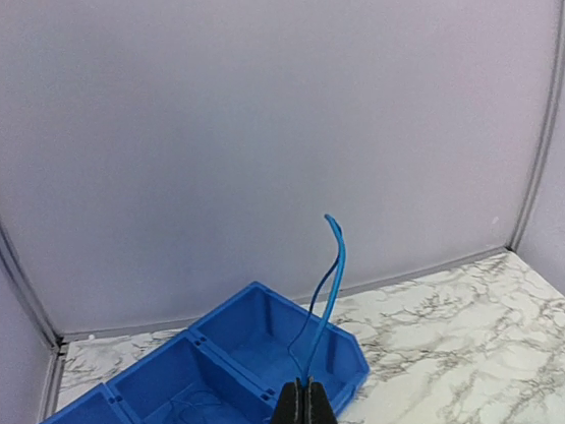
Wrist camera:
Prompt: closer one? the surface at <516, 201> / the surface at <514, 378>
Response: The surface at <514, 378>

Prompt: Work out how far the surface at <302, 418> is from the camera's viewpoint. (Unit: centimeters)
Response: 7.2 cm

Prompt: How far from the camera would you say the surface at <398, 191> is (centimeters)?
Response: 65.0 cm

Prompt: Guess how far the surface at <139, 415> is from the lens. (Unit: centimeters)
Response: 43.7 cm

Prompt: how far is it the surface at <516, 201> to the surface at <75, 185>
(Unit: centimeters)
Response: 99.3 cm

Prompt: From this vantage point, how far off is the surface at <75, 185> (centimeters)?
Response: 49.2 cm

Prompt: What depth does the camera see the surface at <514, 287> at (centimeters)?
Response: 67.4 cm

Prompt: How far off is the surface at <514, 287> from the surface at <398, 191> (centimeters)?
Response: 39.0 cm

